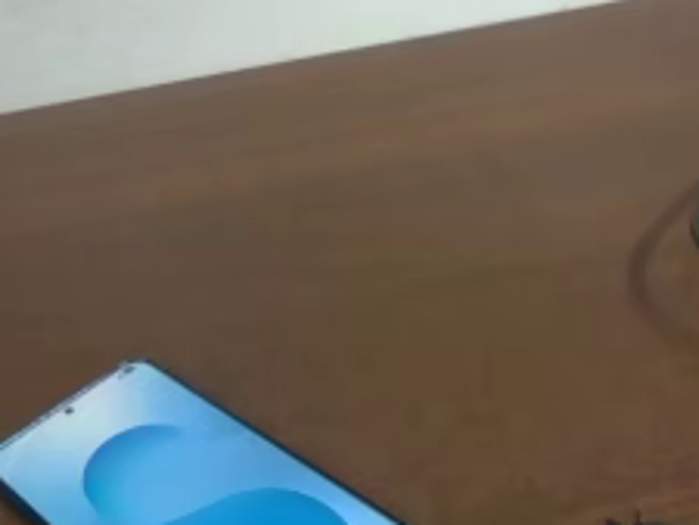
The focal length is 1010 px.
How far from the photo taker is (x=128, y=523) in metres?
0.315

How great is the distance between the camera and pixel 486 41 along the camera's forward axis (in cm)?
63.7

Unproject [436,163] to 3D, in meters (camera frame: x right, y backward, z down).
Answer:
(0.040, -0.515, -0.050)

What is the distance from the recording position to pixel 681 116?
0.542 metres

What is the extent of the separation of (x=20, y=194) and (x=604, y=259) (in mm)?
285

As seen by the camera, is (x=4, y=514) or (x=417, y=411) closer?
(x=4, y=514)

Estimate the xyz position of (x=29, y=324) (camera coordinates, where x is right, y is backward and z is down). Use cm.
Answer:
(-13.7, -41.7, 2.7)

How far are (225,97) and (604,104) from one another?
0.207 m

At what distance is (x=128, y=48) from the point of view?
0.594m

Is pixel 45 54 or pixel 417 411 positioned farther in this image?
pixel 45 54

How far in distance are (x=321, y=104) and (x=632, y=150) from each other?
0.548 ft

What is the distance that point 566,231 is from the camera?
1.506ft

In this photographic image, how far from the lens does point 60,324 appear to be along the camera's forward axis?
416mm

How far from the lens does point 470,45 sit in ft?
2.080

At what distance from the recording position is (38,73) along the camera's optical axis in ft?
1.917

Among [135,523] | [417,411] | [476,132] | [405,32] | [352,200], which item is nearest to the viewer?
[135,523]

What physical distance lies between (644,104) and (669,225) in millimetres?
118

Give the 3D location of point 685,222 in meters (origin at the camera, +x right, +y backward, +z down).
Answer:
(0.139, -0.463, -0.018)

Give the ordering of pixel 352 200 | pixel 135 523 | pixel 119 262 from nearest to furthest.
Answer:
pixel 135 523 → pixel 119 262 → pixel 352 200

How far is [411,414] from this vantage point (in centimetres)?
36.6

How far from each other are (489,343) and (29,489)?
0.178m

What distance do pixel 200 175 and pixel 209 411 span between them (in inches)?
7.53

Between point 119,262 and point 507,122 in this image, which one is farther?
point 507,122
